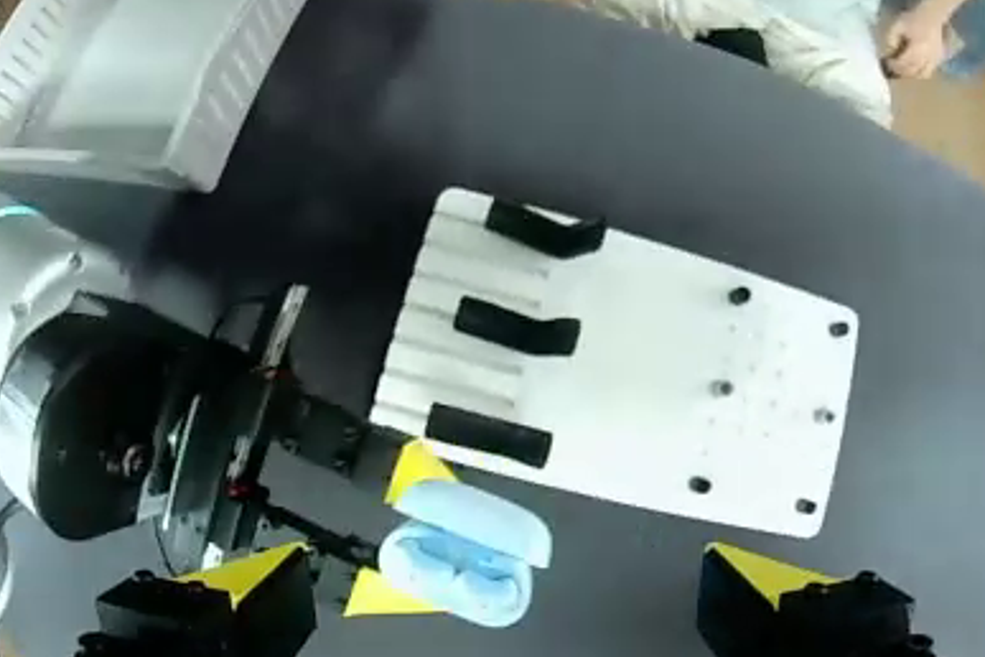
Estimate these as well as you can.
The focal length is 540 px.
width of the white board at (693, 403)? -> 159 mm
Distance of the white board at (693, 403) from the lens? -> 316 mm
